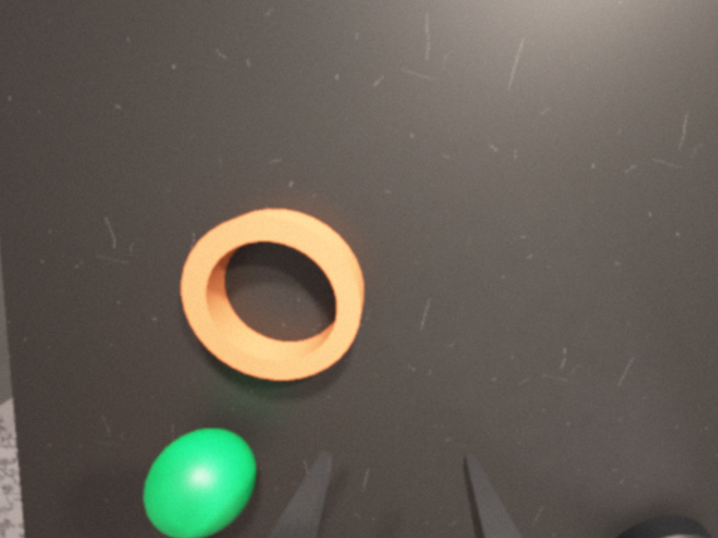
Q: How much distance separates the camera from the point at (278, 359)? Tell me briefly.
A: 233 mm or so.
Q: Can you tell if the point at (56, 351) is closer to the camera than the point at (211, 269)?
A: no
Q: Can you tell me whether the point at (302, 398) or the ball @ (199, 483) is closer to the camera? Tell me briefly.
A: The ball @ (199, 483) sits closer.
